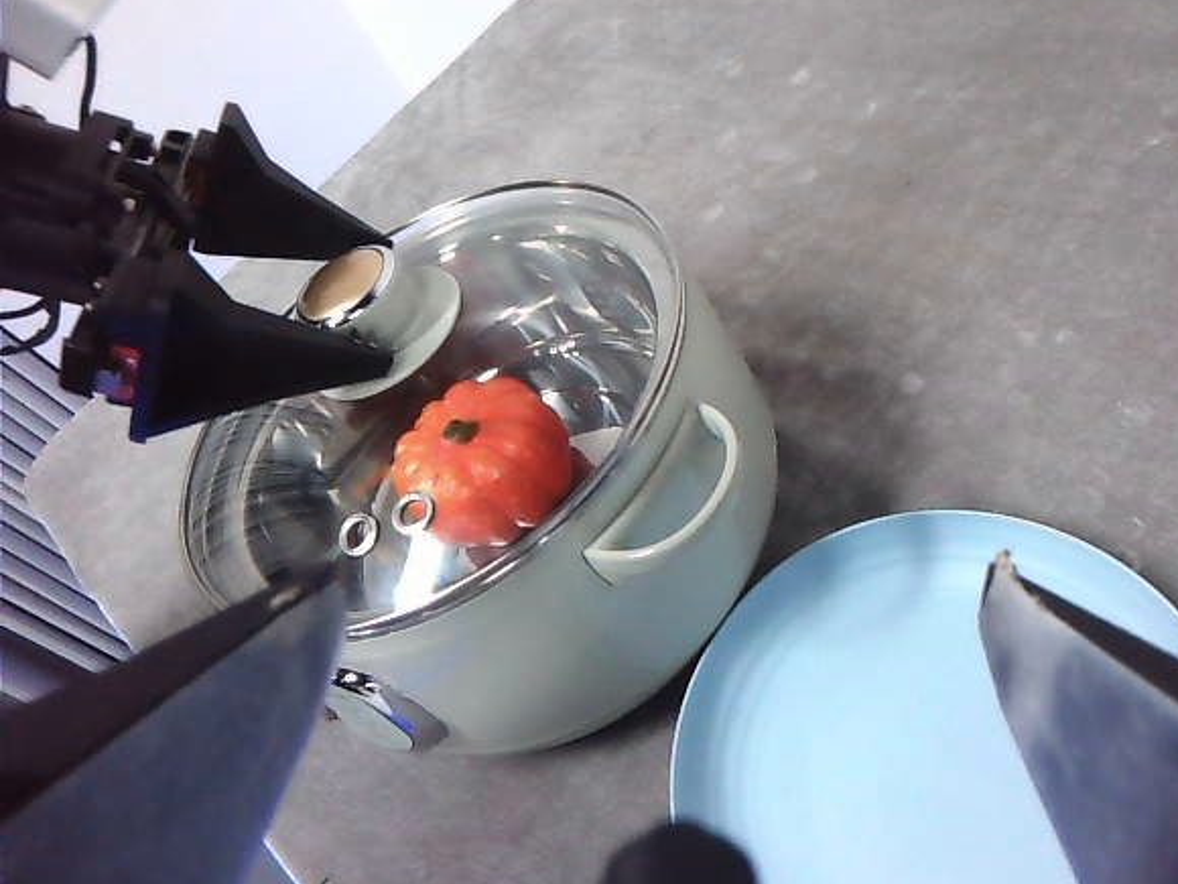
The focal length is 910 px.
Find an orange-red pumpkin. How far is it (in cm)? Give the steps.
Location: (484, 458)
Edges: (435, 508), (548, 405)
Apparent size = sqrt((548 - 435)^2 + (508 - 405)^2) = 153 px
Real size ≈ 6.8 cm
Distance = focal length * real size / apparent size = 910 * 6.8 / 153 = 40.4 cm
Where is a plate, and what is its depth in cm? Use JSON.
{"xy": [894, 718], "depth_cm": 8.7}
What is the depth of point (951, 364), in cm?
45.4
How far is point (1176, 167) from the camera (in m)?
0.47
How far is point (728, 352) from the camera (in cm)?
39.6
